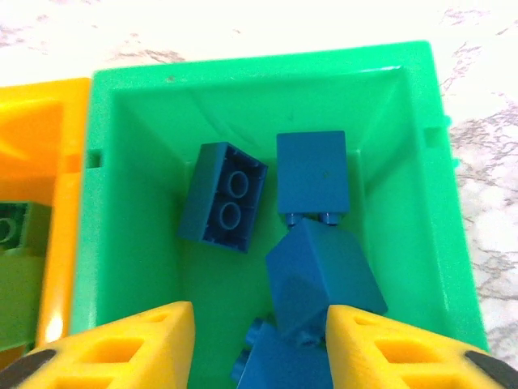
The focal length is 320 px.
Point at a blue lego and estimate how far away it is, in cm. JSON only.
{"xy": [220, 211], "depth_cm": 15.0}
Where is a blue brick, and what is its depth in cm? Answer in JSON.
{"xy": [312, 162], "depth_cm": 14.5}
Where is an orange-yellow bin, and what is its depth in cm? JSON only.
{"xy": [42, 115], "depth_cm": 12.8}
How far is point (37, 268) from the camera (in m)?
0.15
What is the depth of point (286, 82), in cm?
11.1
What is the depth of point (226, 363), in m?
0.16
